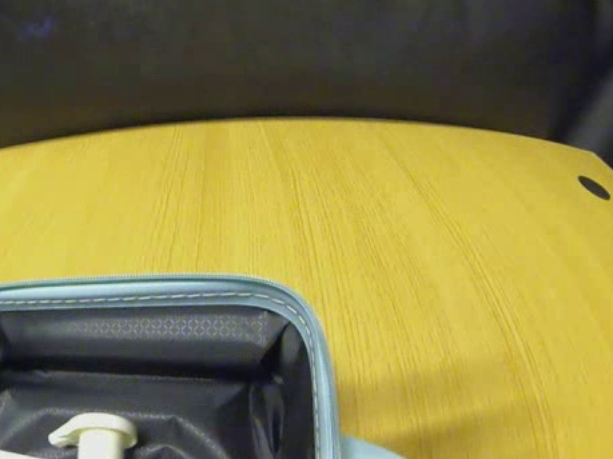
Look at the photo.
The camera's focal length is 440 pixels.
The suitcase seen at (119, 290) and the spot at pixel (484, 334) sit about 0.265 m from each other.
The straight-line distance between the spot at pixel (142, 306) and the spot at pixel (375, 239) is 0.233 m.
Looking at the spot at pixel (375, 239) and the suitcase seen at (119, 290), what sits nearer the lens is the suitcase seen at (119, 290).
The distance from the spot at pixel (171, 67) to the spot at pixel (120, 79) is 0.069 m.
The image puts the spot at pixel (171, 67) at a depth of 0.509 m.
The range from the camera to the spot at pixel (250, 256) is 0.347 m.
